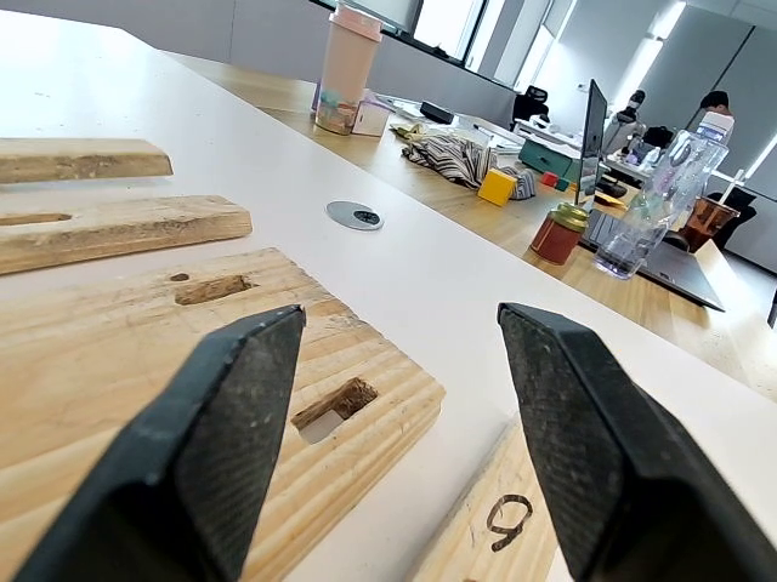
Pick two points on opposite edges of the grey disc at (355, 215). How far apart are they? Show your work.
True span ≈ 6.0 cm
Edges: (327, 206), (383, 225)
Span in the image = √((383 - 327)² + (225 - 206)²) = 59 px
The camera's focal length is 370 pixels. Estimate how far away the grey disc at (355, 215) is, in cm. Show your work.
Depth = focal length · true span / span in the image = 370 · 6.0 / 59 = 37.6 cm
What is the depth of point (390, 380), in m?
0.165
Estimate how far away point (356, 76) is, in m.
0.622
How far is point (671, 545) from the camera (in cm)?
5.0
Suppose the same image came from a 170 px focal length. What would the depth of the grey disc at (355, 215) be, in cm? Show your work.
Depth = focal length · true span / span in the image = 170 · 6.0 / 59 = 17.3 cm
